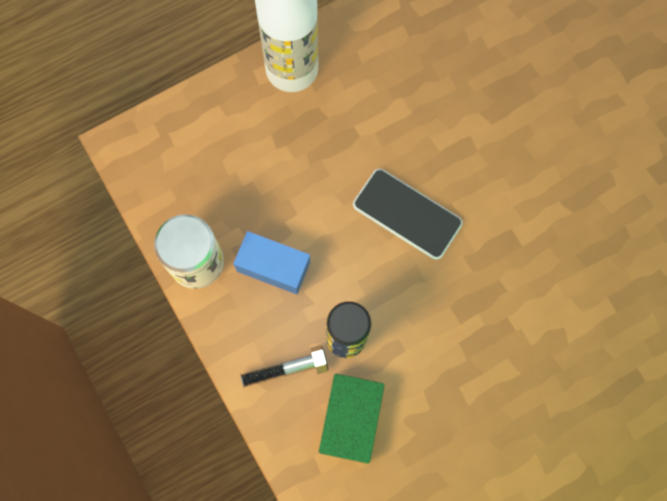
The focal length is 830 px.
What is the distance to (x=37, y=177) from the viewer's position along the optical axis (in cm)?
204.5

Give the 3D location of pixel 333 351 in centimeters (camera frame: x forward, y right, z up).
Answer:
(108.2, -0.1, -13.2)

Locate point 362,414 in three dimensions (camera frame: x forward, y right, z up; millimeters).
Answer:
(1043, 36, -207)

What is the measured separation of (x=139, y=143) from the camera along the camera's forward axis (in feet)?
3.828

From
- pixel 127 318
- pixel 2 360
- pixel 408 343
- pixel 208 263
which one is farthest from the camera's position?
pixel 127 318

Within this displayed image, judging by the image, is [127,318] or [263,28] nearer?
[263,28]

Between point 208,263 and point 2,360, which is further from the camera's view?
point 2,360

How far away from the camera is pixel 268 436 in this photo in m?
1.071

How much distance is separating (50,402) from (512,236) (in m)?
0.895

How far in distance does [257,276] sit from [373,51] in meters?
0.377

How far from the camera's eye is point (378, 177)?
1.149 m

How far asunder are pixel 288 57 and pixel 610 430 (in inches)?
25.33

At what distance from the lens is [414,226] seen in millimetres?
1133

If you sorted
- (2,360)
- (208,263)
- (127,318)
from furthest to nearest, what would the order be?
(127,318), (2,360), (208,263)

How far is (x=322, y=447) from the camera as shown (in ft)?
3.388

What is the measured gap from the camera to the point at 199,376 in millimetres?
1931

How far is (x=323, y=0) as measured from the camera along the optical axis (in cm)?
217.0

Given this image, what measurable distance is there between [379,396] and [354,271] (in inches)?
6.92

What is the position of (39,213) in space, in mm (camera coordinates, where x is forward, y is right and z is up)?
(2022, -718, 91)

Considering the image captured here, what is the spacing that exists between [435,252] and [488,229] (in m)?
0.083

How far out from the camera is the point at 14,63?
2118 mm

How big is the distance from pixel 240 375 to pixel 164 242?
198mm
